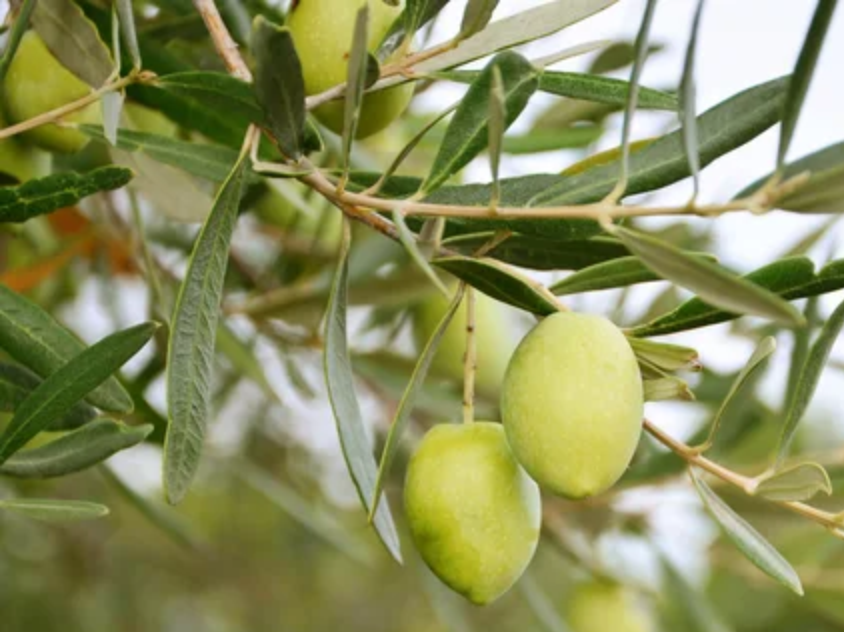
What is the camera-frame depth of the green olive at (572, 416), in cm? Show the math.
Opposite edges: (569, 310), (569, 499)
Actual span across the view ≈ 2.5 cm
Span in pixels = 499 - 310 = 189 px
Focal length ≈ 1950 px
Depth = focal length × actual span / span in pixels = 1950 × 2.5 / 189 = 25.8 cm
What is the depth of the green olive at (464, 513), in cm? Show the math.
Opposite edges: (475, 421), (475, 604)
Actual span across the view ≈ 2.6 cm
Span in pixels = 604 - 421 = 183 px
Depth = focal length × actual span / span in pixels = 1950 × 2.6 / 183 = 27.7 cm
